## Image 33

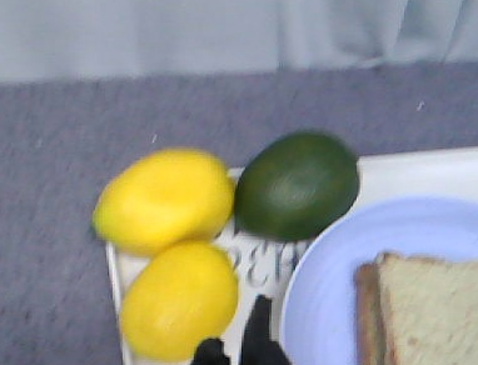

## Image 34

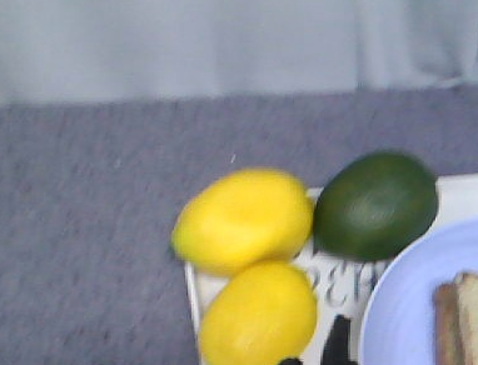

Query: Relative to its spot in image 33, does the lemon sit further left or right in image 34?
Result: right
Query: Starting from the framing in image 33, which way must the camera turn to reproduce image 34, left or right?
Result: left
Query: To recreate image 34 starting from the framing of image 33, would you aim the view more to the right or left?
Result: left
